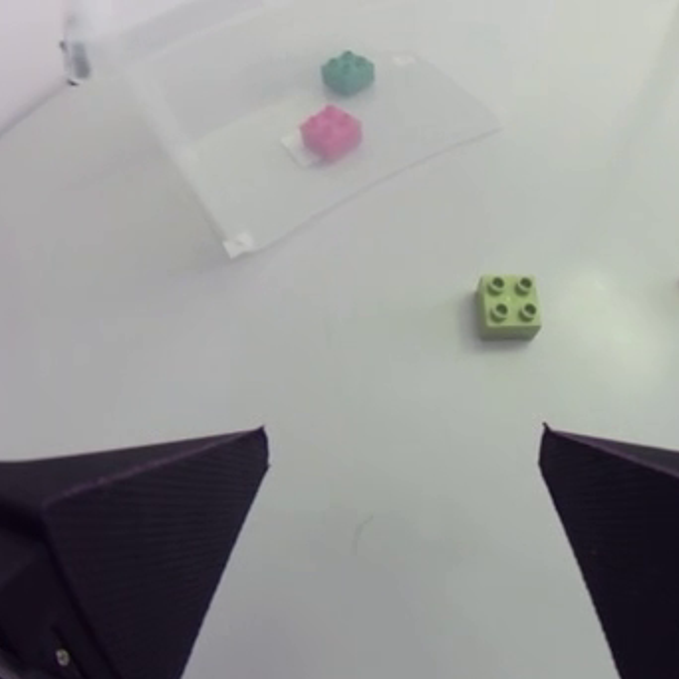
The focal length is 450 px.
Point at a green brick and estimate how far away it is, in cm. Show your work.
Pixel: (509, 304)
Opposite edges: (508, 274), (508, 338)
Size in the image = 338 − 274 = 64 px
Actual size ≈ 3.5 cm
Depth = focal length × actual size ÷ size in the image = 450 × 3.5 ÷ 64 = 24.6 cm
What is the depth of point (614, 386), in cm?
24.1
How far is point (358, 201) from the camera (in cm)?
29.0
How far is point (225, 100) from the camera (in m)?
0.337
